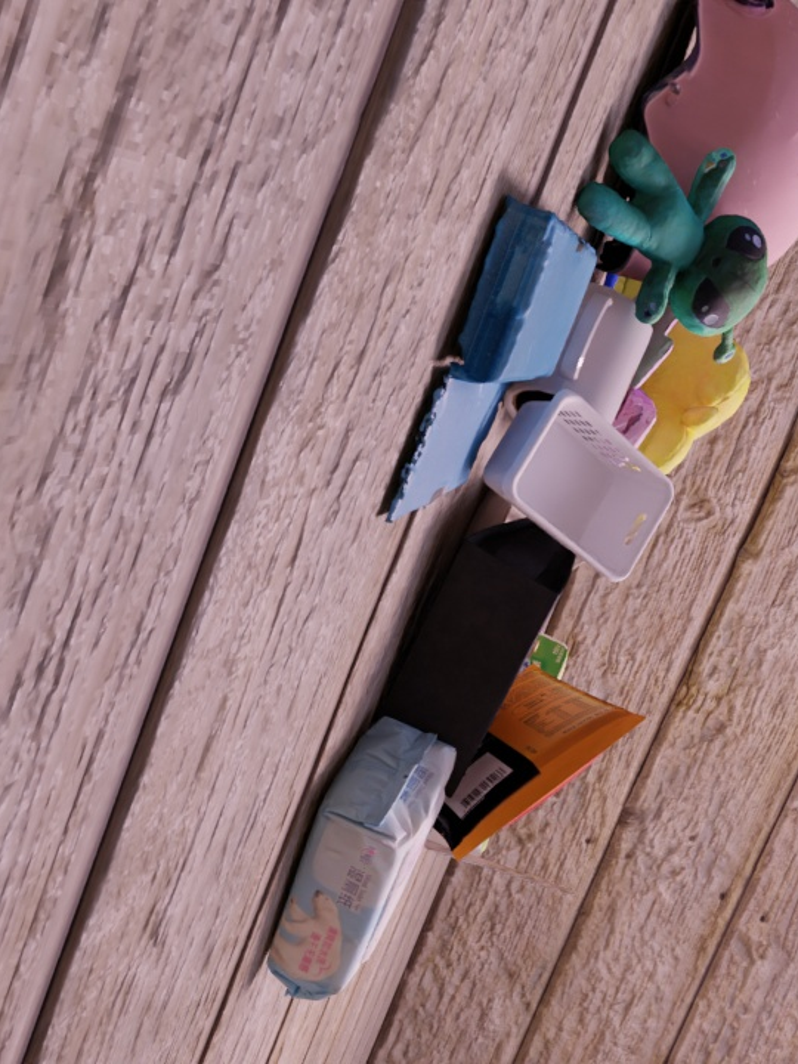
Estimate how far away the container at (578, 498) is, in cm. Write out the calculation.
Opposite edges: (509, 425), (653, 537)
Actual span ≈ 12.0 cm
Span in the image = sqrt((653 - 509)^2 + (537 - 425)^2) = 182 px
Focal length ≈ 1360 px
Depth = focal length * actual span / span in the image = 1360 * 12.0 / 182 = 89.7 cm
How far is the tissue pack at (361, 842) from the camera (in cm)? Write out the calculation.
Opposite edges: (414, 727), (296, 998)
Actual span ≈ 19.8 cm
Span in the image = sqrt((414 - 296)^2 + (998 - 727)^2) = 296 px
Depth = focal length * actual span / span in the image = 1360 * 19.8 / 296 = 91.0 cm
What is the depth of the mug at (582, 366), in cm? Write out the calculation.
Opposite edges: (508, 409), (634, 300)
Actual span ≈ 11.2 cm
Span in the image = sqrt((634 - 508)^2 + (409 - 300)^2) = 167 px
Depth = focal length * actual span / span in the image = 1360 * 11.2 / 167 = 91.2 cm
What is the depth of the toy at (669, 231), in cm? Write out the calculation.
Opposite edges: (716, 148), (716, 361)
Actual span ≈ 14.5 cm
Span in the image = 361 - 148 = 213 px
Depth = focal length * actual span / span in the image = 1360 * 14.5 / 213 = 92.6 cm
